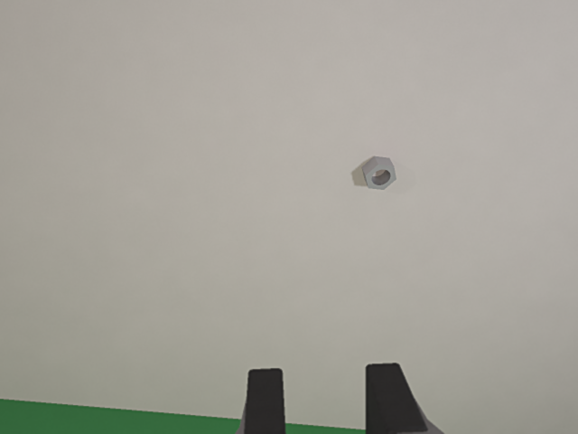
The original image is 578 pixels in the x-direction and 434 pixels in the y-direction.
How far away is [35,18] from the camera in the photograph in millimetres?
256

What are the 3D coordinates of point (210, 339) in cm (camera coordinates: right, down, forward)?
(-6.7, 10.5, 44.0)

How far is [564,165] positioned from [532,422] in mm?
389

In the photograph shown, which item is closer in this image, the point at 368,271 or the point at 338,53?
the point at 338,53

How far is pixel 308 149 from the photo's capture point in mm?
332

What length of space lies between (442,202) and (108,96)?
23.9 centimetres

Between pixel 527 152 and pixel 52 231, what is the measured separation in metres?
0.328

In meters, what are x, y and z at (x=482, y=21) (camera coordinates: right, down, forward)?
(0.109, -0.110, 0.296)

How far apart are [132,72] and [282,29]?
86 millimetres

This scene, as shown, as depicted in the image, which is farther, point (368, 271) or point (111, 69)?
point (368, 271)

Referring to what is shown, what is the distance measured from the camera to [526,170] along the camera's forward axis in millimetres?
372

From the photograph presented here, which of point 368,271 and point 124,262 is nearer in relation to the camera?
point 124,262

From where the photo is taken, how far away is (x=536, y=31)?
0.305 meters

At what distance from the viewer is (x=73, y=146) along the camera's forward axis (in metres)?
0.305

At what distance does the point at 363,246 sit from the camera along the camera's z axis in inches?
15.58

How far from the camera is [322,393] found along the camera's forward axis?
0.521m

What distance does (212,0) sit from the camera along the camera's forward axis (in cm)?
26.5
